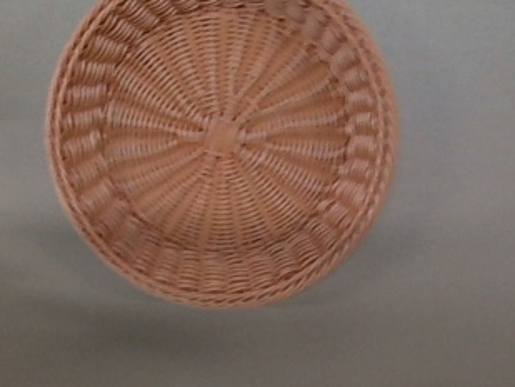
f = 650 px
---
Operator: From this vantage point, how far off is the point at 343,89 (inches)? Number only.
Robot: 22.3
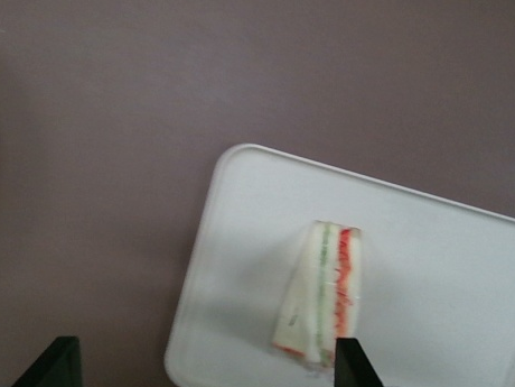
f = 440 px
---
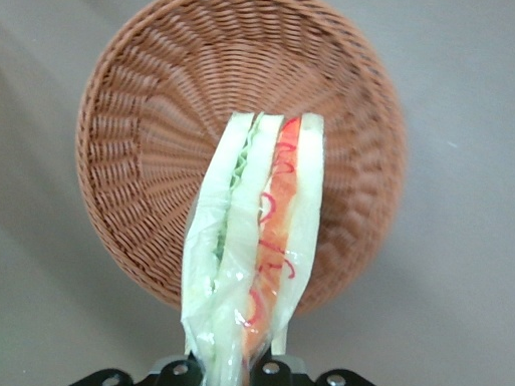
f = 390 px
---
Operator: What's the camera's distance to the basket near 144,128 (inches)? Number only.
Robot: 15.7
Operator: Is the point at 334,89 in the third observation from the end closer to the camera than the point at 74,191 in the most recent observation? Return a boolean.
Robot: false
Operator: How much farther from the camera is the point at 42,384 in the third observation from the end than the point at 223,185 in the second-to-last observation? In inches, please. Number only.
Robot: 8.3
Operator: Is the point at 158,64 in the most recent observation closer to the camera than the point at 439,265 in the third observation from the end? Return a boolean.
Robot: true
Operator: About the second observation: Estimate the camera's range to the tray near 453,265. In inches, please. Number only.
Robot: 18.0
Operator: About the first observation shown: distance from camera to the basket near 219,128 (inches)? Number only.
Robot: 23.2
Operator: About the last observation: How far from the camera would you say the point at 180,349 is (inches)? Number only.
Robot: 17.1
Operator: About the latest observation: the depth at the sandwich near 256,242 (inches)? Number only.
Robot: 5.6
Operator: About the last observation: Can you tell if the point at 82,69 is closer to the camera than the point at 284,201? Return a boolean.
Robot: false
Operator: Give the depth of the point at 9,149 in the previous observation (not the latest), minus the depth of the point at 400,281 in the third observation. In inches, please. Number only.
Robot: 2.3
